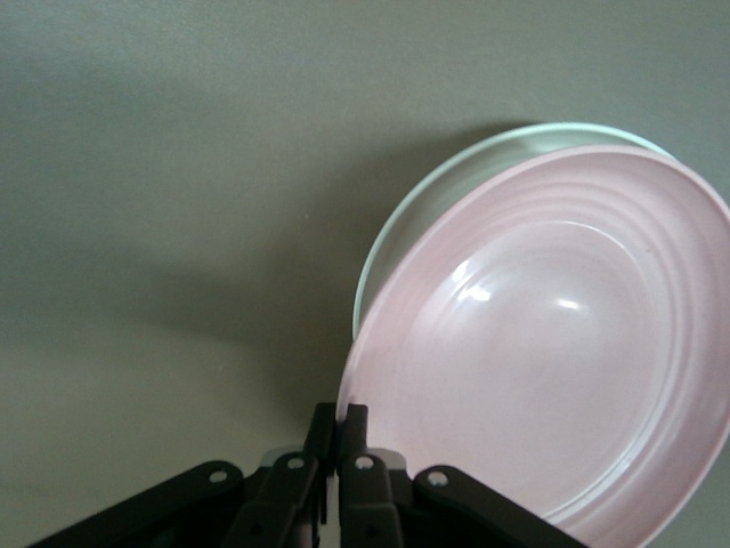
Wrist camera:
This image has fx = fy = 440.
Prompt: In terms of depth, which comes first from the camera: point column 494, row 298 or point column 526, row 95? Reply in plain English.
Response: Closer: point column 494, row 298

